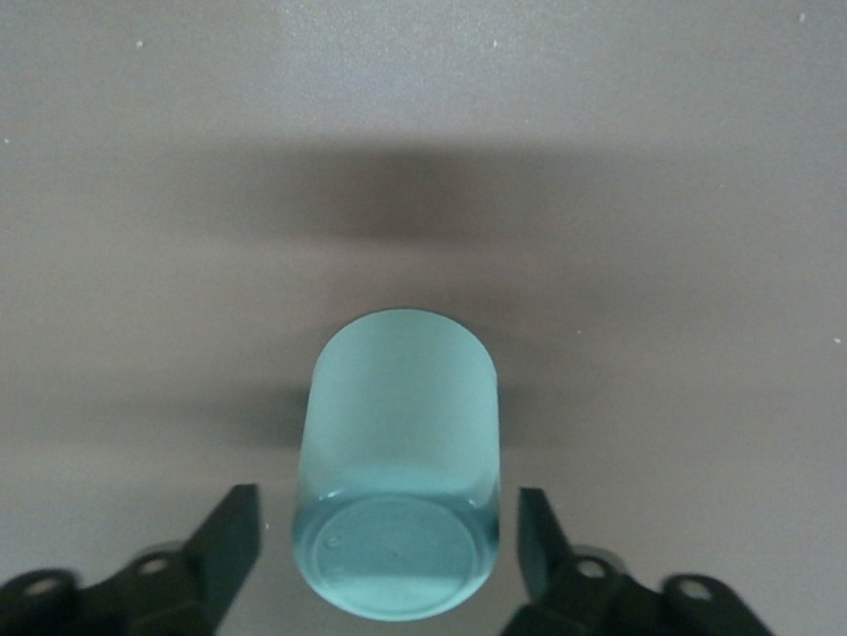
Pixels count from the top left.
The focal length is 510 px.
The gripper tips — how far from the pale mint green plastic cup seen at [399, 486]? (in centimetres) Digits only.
4.3
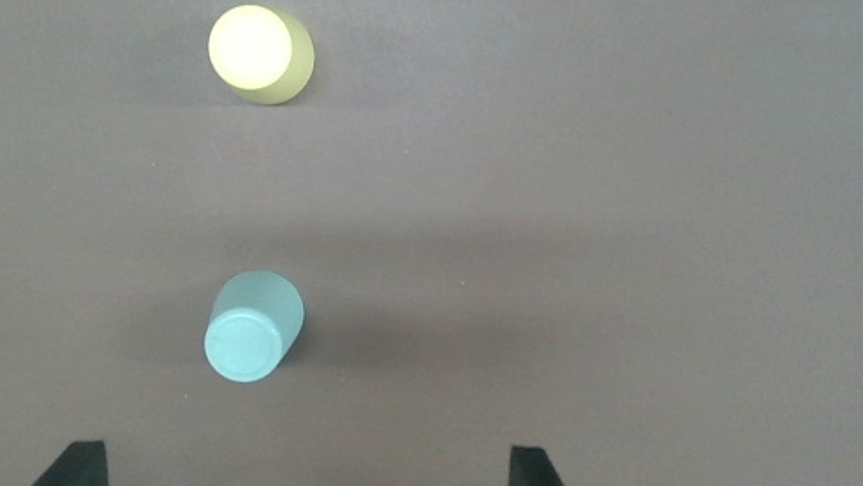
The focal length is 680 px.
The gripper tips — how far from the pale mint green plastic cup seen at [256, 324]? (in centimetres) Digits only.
33.1
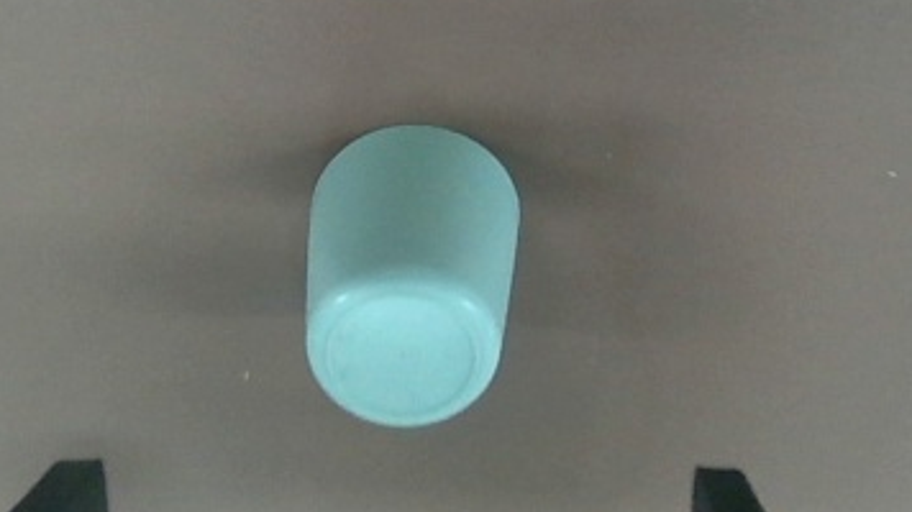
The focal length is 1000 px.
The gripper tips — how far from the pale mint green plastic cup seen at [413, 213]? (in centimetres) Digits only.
14.4
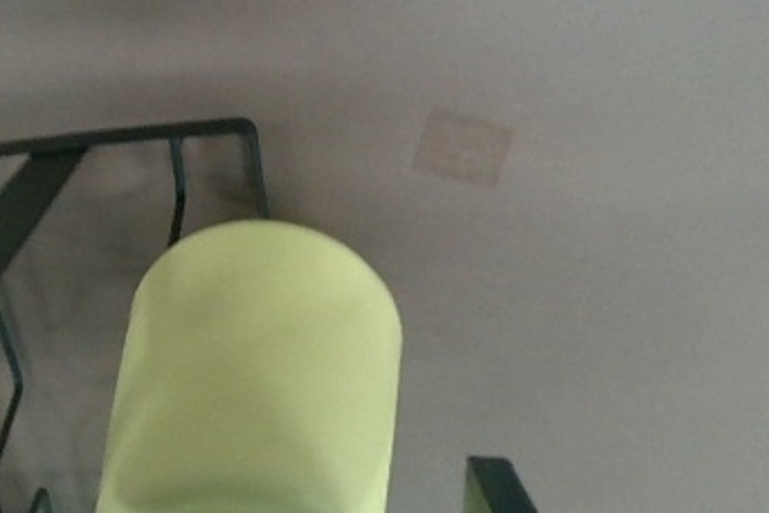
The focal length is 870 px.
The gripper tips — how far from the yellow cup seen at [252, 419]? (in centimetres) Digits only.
1.8
